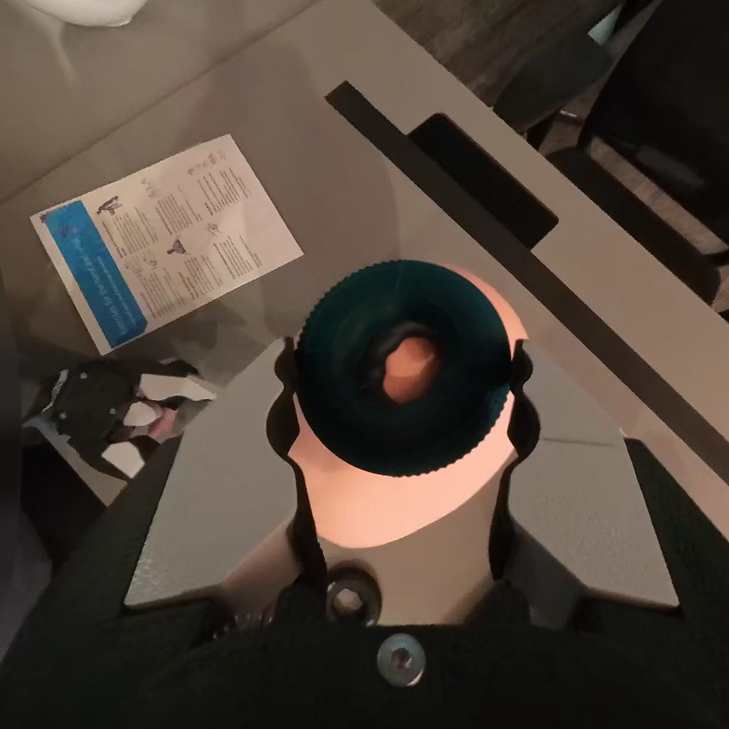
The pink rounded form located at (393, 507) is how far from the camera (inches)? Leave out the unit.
8.7

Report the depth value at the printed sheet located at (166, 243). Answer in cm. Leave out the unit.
58.2

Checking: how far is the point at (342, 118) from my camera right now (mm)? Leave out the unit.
631

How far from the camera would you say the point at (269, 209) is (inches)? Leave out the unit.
23.4

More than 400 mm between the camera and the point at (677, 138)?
Yes

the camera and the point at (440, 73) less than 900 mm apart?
Yes

